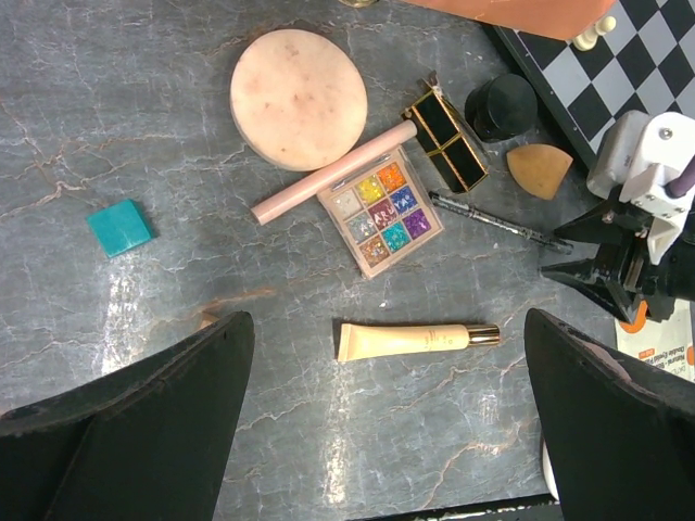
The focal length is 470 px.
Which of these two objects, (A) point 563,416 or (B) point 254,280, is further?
(B) point 254,280

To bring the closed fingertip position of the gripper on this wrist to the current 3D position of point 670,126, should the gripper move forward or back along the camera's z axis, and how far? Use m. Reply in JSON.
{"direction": "forward", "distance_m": 0.068}

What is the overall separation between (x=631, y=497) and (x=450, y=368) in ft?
0.95

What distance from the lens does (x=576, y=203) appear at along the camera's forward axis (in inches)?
15.45

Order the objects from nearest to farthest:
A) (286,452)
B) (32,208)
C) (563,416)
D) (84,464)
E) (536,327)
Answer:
1. (84,464)
2. (563,416)
3. (536,327)
4. (32,208)
5. (286,452)

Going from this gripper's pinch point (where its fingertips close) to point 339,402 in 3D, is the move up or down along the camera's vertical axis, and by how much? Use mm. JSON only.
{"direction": "down", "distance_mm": 82}

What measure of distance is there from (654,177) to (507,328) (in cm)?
20.9

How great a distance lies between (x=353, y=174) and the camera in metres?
0.33

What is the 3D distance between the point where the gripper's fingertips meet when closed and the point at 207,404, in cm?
5.9

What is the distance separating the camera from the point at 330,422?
336 millimetres

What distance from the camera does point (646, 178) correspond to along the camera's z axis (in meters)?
0.20

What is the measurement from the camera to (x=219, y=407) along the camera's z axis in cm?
12.2

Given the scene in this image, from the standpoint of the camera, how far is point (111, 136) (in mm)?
290

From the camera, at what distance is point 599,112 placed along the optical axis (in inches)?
14.56

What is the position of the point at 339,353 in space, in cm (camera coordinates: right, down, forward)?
(-0.5, 6.5, 33.0)

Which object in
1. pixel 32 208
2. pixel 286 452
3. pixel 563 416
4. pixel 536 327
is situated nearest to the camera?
pixel 563 416

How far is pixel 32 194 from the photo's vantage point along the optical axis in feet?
0.92

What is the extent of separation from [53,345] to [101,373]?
3.0 cm

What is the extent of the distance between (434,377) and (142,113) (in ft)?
0.88

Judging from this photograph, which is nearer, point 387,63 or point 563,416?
point 563,416

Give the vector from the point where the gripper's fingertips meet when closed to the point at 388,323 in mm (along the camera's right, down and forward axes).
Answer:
(18, 28, 197)

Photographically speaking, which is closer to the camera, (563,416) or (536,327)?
(563,416)

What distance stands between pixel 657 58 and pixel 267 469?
0.46 meters

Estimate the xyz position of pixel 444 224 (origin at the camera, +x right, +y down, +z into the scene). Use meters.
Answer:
(0.075, -0.028, 0.356)

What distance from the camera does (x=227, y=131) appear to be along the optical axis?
1.012 feet

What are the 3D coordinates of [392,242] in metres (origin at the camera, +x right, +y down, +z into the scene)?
(0.033, -0.013, 0.338)

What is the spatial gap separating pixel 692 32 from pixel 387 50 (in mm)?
299
